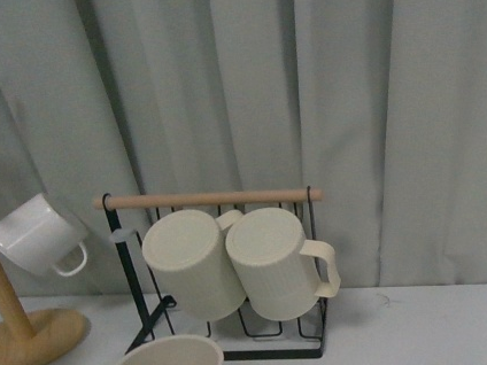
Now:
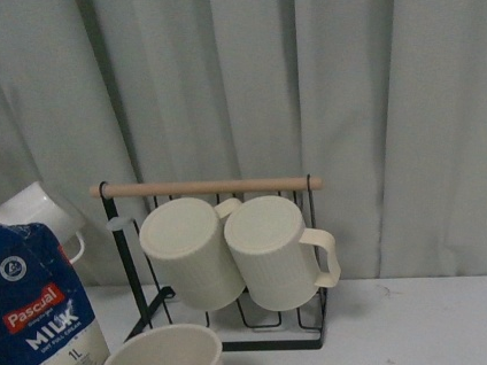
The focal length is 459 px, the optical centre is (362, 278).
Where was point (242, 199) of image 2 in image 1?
[243, 210]
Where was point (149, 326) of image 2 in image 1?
[151, 336]
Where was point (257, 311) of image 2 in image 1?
[258, 321]
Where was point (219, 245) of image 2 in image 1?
[221, 256]
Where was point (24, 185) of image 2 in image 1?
[28, 197]
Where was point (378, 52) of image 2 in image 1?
[377, 65]
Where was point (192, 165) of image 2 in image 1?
[194, 177]
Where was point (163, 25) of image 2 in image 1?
[166, 41]
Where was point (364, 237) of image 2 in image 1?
[364, 246]
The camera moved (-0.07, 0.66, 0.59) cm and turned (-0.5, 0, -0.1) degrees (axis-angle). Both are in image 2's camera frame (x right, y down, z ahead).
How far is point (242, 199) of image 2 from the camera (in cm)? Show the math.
Same point in image 1: (243, 210)
Lens distortion: small
With the camera's turn undone = (243, 210) rotated by (0.5, 0, 0.1) degrees = (243, 206)
Shift in y = 206 - 199 = 7 px, too small to triangulate
Depth by eye ≈ 49.2 cm
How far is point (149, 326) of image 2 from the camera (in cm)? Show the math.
Same point in image 1: (151, 336)
Lens distortion: small
With the camera's turn undone = (151, 336) rotated by (0.5, 0, 0.1) degrees = (151, 332)
Shift in y = 332 - 326 = 6 px, too small to triangulate
Depth by eye ≈ 53.6 cm
